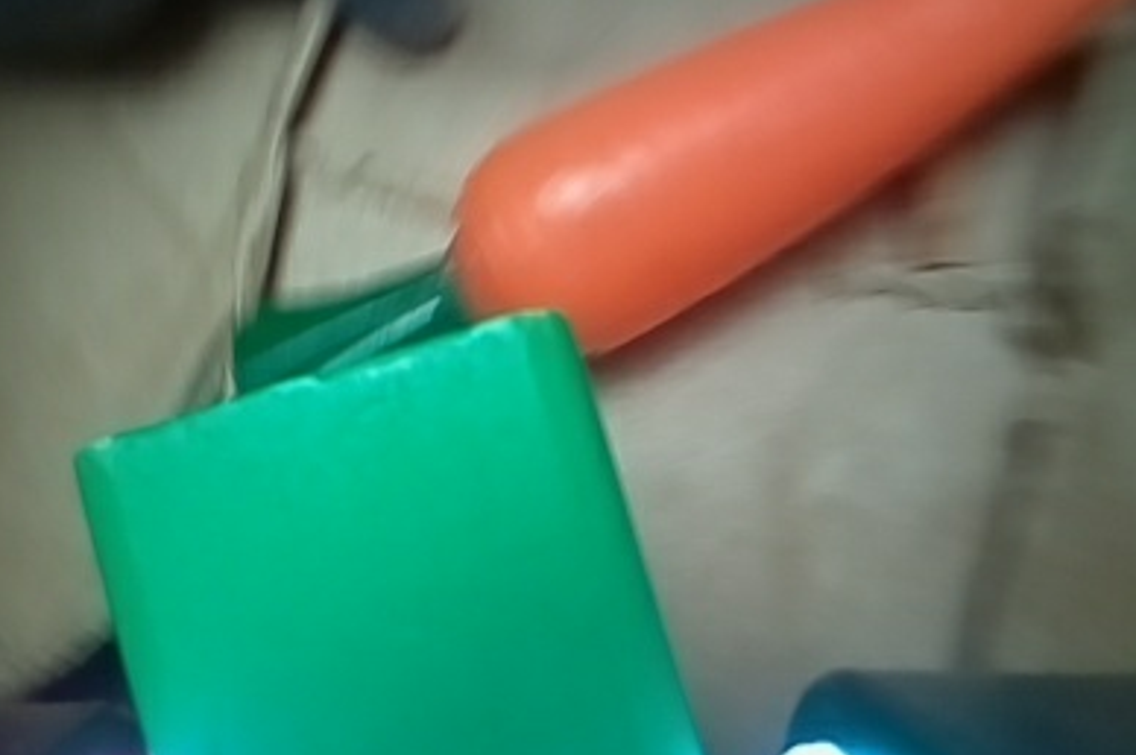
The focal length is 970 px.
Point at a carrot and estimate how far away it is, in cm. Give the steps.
Position in the image: (660, 188)
Edges: (784, 12), (873, 190)
Size in the image = sqrt((873 - 784)**2 + (190 - 12)**2) = 199 px
True size ~ 2.4 cm
Distance = focal length * true size / size in the image = 970 * 2.4 / 199 = 11.7 cm
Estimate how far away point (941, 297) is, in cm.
13.2
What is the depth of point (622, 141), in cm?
11.4
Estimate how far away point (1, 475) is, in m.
0.146
